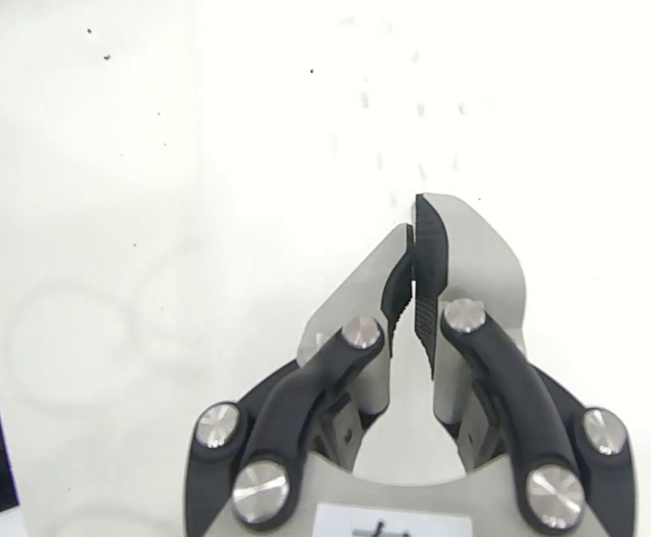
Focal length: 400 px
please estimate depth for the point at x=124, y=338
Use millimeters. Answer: 206 millimeters
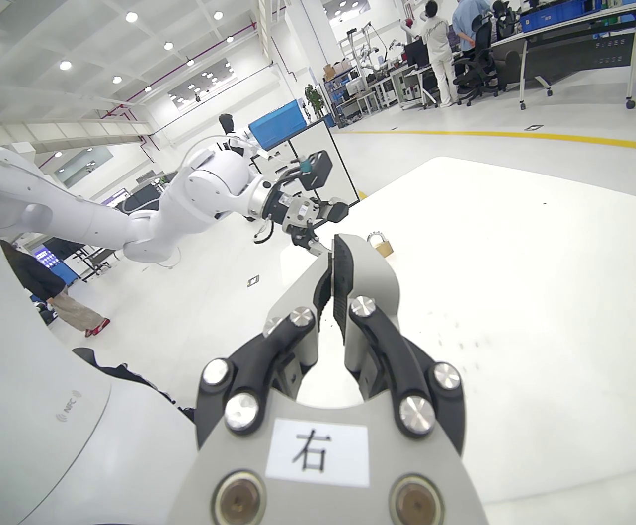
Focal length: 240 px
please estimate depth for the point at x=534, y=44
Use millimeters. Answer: 2189 millimeters
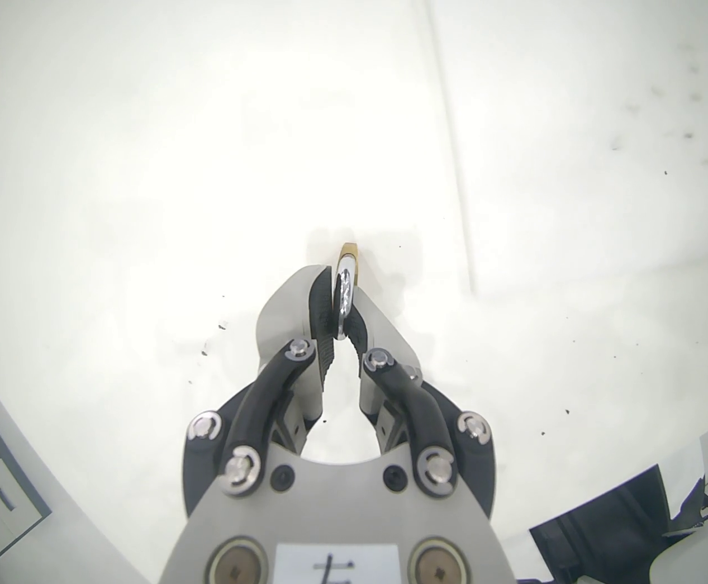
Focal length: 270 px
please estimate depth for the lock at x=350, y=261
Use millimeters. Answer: 106 millimeters
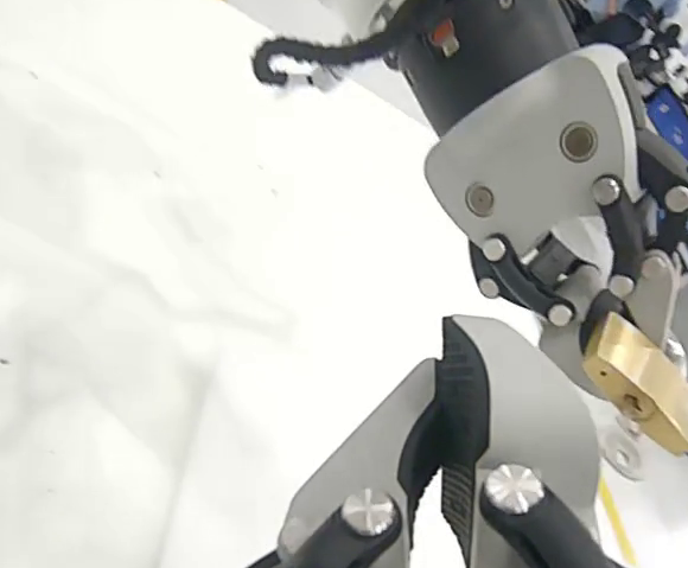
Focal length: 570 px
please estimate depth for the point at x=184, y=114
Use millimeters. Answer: 465 millimeters
